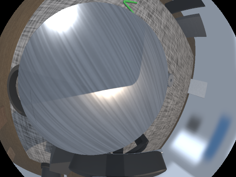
From the tips of the fingers, how far is it to the gear?
A: 34.8 centimeters B: 20.9 centimeters
B
